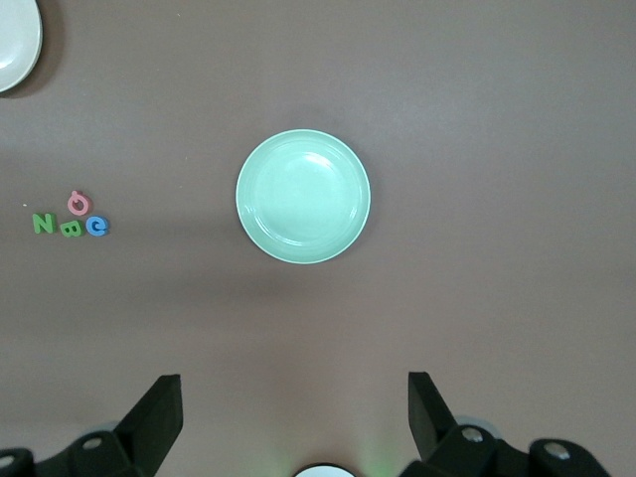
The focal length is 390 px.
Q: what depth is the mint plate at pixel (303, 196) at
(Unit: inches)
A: 23.1 in from the camera.
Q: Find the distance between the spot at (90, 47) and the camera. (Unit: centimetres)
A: Looks like 55.6 cm.
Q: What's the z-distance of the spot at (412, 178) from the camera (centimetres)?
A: I'd estimate 58.1 cm.
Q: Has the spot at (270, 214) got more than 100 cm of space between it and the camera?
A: no
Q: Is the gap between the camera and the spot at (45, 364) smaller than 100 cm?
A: yes
